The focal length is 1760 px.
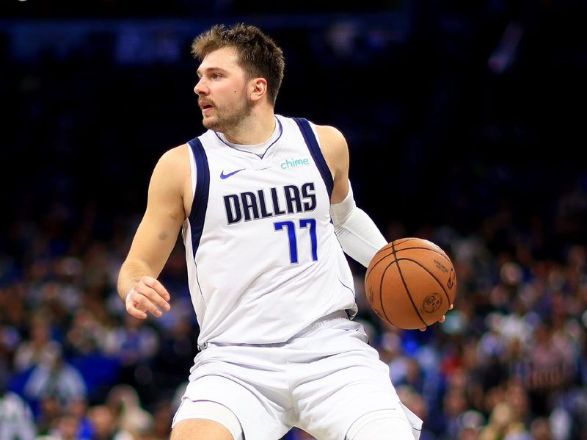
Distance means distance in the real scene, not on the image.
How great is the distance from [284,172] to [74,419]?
10993 millimetres

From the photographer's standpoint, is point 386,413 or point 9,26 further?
point 9,26

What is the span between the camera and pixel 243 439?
6.96 metres

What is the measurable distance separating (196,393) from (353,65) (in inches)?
1032

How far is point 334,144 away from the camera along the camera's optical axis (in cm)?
817

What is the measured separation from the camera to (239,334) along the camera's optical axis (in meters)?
7.39

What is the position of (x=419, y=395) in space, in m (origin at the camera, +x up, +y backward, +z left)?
(-2.03, -20.42, -1.46)

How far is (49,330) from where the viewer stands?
21.6 metres

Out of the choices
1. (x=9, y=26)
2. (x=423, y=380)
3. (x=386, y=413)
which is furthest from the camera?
(x=9, y=26)

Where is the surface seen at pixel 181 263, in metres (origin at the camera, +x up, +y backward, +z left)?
(-0.65, -26.42, 1.68)

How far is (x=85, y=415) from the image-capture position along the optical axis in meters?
19.0

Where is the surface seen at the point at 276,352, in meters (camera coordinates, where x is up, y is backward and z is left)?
(-0.55, -7.30, 0.07)

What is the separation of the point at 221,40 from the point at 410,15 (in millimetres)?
25624

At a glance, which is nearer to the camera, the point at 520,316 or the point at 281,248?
the point at 281,248

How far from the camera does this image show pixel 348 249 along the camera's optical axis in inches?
346

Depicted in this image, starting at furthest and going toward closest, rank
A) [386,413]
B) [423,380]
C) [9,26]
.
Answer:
[9,26]
[423,380]
[386,413]

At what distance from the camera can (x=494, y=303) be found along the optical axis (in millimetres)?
23297

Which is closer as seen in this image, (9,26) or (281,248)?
(281,248)

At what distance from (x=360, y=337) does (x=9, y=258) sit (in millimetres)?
19052

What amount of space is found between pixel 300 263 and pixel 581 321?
49.3ft

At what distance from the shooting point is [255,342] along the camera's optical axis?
7.35m

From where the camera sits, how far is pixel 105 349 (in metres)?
21.9

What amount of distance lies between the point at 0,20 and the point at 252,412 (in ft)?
86.2
